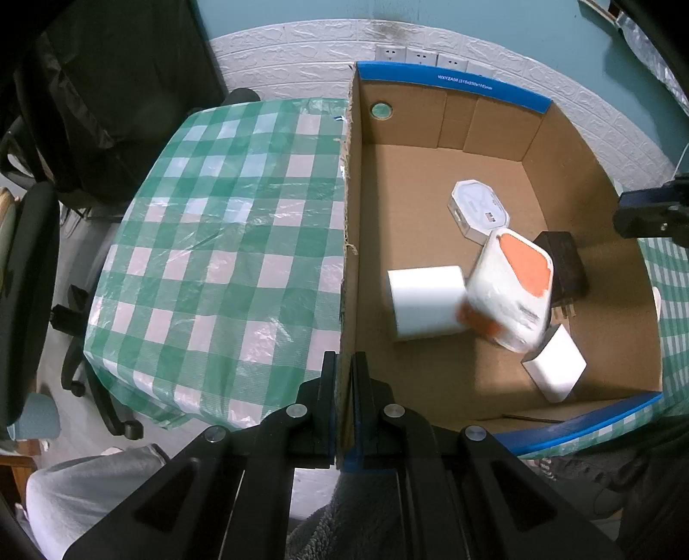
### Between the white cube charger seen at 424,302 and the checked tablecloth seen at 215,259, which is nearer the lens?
The white cube charger is closer.

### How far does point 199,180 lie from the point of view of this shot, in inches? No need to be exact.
Around 11 inches.

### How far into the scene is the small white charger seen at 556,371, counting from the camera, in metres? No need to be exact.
Its depth is about 0.16 metres.

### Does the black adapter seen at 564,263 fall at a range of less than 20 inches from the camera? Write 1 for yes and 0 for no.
1

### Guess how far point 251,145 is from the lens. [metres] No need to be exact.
Roughly 0.30 metres from the viewpoint.

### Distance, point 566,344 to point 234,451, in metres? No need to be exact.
Roughly 0.24 metres in a straight line.

